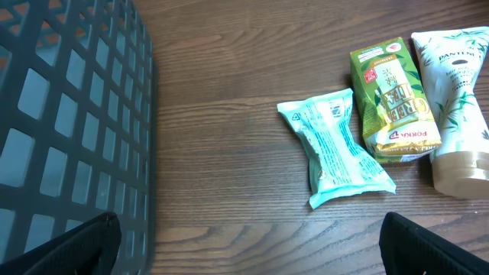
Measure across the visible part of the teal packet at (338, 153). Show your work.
True size ≈ 11.3 cm
Endpoints: (319, 96), (352, 194)
Size in the image = √((352 − 319)² + (194 − 96)²) = 103 px
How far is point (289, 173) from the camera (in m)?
0.284
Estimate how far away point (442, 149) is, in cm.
22.6
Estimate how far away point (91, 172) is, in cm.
16.7
